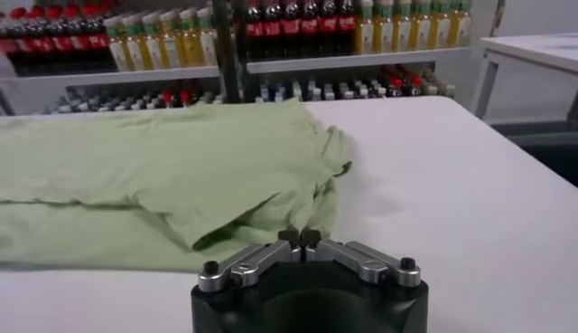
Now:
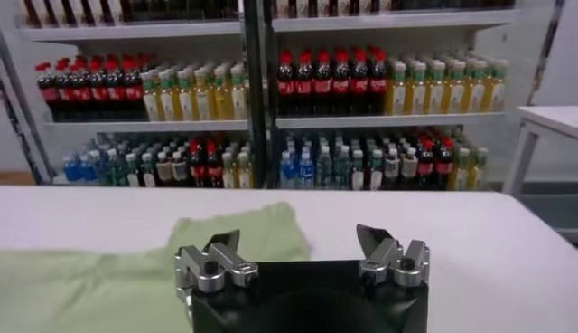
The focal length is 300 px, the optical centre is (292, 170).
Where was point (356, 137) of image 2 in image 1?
[329, 81]
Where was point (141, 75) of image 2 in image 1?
[104, 22]
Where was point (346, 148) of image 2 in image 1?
[318, 91]
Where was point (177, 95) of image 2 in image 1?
[144, 42]
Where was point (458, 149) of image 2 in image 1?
[427, 88]
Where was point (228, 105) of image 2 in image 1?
[198, 51]
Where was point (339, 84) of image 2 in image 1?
[307, 24]
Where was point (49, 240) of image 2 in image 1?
[15, 151]
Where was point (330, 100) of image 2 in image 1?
[299, 42]
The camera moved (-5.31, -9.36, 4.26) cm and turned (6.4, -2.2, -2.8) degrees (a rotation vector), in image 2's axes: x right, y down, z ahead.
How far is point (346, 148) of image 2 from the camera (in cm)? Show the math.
In image 1: (318, 91)
Lens distortion: small
Corrected for the turn = (318, 91) rotated by (-6.4, 2.2, 2.8) degrees = (332, 127)
Shift in y = 127 − 148 = -21 px
Pixels from centre = 127 − 170 = -43 px
Depth = (focal length × move down − pixels from centre × move ahead) / shift = (300 × (-9.36) − (-43) × 4.26) / (-21) = (-2808 − (-183.18)) / (-21) = -2624.82 / (-21) = 125.0 cm
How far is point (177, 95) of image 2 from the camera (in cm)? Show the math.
In image 1: (144, 42)
Lens distortion: small
Corrected for the turn = (144, 42) rotated by (-6.4, 2.2, 2.8) degrees = (169, 75)
Shift in y = 75 − 95 = -20 px
Pixels from centre = 75 − 170 = -95 px
Depth = (focal length × move down − pixels from centre × move ahead) / shift = (300 × (-9.36) − (-95) × 4.26) / (-20) = (-2808 − (-404.7)) / (-20) = -2403.3 / (-20) = 120.2 cm
